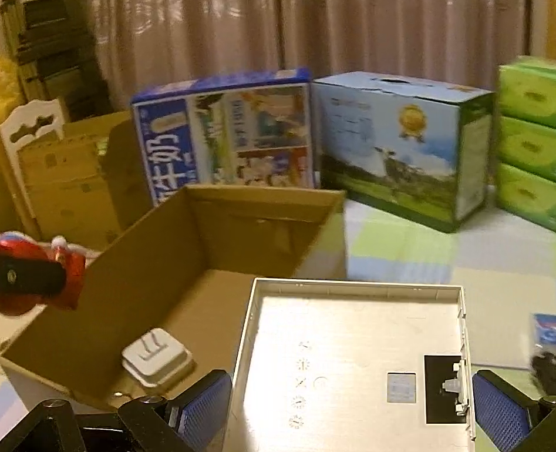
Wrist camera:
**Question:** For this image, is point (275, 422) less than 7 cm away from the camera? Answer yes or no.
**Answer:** No

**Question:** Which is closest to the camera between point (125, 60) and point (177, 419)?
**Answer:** The closer one is point (177, 419).

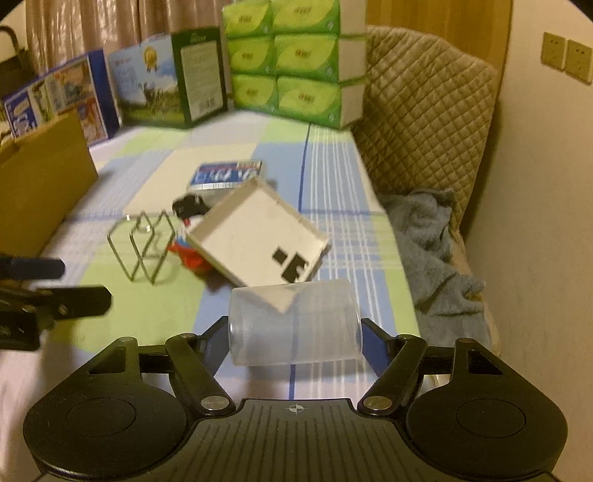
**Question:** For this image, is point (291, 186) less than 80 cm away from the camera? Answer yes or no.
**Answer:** Yes

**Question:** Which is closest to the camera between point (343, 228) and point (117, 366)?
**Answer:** The closer one is point (117, 366).

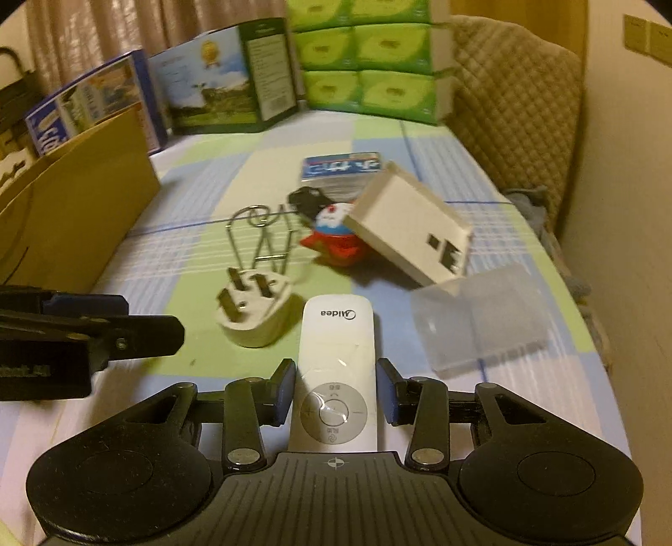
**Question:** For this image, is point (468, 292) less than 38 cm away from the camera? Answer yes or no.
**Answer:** Yes

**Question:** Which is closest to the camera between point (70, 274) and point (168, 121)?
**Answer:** The closer one is point (70, 274).

